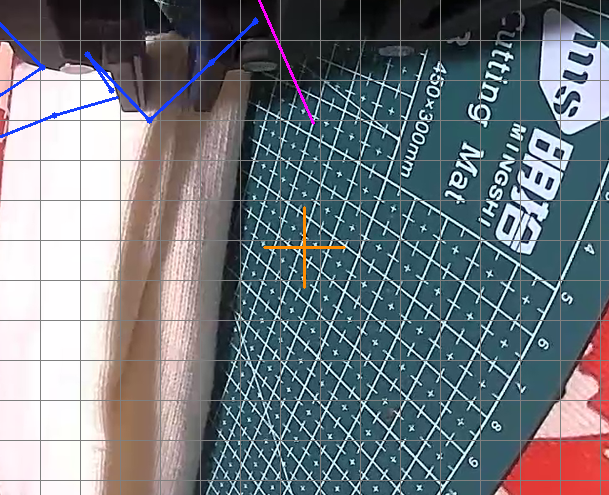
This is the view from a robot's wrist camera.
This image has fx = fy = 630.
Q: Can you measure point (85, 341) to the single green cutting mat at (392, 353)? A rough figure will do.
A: Around 0.09 m.
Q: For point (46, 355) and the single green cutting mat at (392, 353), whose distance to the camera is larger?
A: Point (46, 355).
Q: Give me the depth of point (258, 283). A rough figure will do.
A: Around 0.18 m.
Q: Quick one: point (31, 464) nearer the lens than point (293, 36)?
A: No.
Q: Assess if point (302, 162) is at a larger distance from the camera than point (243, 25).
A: Yes.
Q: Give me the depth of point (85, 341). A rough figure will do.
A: Around 0.18 m.
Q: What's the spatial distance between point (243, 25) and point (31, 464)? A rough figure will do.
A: Around 0.19 m.
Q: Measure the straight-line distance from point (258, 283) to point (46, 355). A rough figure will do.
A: Around 0.08 m.
